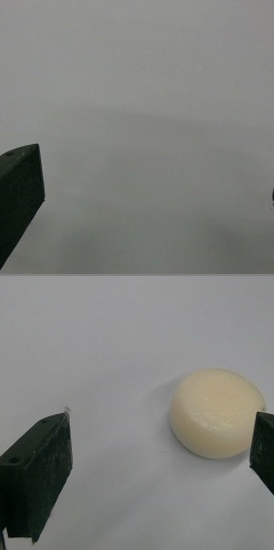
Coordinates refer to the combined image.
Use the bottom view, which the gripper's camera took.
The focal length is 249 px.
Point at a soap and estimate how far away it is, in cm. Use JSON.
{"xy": [216, 412], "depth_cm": 16.4}
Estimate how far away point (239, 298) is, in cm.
31.5
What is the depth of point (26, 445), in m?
0.074
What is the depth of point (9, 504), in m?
0.066
